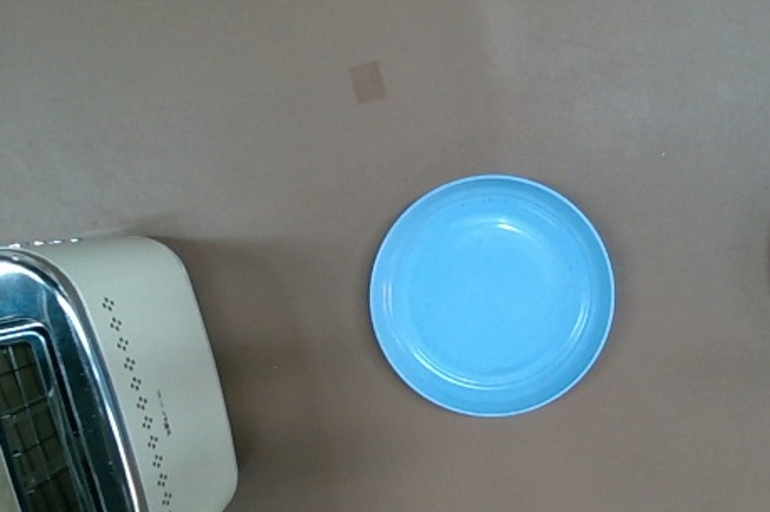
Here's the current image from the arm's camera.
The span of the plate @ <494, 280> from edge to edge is 0.200 meters.
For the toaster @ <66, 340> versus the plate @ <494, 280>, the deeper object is the plate.
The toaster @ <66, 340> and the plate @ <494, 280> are 0.313 meters apart.
